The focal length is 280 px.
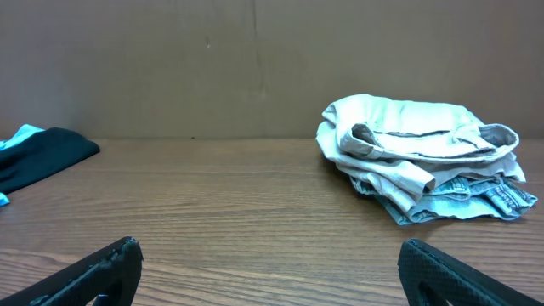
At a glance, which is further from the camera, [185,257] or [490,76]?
[490,76]

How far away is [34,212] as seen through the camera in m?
0.444

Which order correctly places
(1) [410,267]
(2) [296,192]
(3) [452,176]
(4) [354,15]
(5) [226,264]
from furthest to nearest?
(4) [354,15] → (2) [296,192] → (3) [452,176] → (5) [226,264] → (1) [410,267]

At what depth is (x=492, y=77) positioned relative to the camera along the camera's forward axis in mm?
520

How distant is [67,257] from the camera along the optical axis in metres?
0.350

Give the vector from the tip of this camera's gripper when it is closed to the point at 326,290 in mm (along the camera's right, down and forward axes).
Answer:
(59, 108, 188)

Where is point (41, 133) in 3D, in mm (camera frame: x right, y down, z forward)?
(-561, -44, 671)

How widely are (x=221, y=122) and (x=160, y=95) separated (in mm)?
152

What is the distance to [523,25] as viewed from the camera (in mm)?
471

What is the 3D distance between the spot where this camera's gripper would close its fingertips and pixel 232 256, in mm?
259

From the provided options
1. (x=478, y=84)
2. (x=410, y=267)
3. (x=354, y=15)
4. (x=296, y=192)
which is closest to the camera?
(x=410, y=267)

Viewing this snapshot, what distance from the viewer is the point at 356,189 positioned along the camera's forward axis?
405 millimetres

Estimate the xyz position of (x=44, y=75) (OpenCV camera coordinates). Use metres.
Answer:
(-0.533, -0.181, 0.647)

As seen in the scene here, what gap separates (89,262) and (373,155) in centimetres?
34.0

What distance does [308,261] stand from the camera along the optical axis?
0.318m

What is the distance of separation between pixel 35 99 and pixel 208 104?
1.505ft

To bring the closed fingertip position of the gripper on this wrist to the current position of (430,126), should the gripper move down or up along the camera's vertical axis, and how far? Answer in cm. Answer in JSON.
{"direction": "up", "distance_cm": 7.8}

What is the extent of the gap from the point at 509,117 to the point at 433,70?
0.194 metres

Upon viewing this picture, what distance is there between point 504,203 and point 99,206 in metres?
0.583

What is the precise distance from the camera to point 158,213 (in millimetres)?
418

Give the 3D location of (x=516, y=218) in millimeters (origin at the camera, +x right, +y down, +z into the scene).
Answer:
(319, 87, 352)

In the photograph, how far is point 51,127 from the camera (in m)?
0.731

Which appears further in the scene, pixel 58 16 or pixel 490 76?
pixel 58 16

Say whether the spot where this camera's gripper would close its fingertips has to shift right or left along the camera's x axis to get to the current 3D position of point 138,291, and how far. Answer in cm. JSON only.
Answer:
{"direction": "left", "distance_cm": 14.3}

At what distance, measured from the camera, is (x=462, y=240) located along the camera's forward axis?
0.327 m

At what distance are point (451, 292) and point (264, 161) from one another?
482mm

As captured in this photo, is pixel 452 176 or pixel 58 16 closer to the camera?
pixel 452 176
